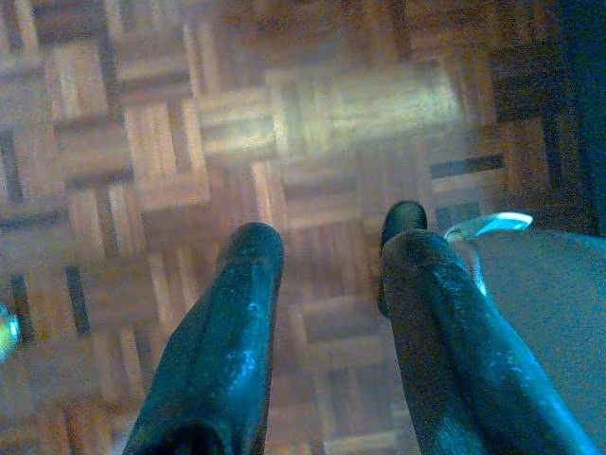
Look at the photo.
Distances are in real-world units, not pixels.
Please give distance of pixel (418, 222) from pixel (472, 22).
approximately 0.333 m

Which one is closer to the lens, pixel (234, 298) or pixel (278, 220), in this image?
pixel (234, 298)

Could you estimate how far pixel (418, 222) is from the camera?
approximately 0.620 m

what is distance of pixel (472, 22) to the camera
approximately 0.616 m

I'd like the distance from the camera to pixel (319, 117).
approximately 0.632 m

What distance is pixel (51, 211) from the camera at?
approximately 0.660 m

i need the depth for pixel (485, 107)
approximately 0.623 m

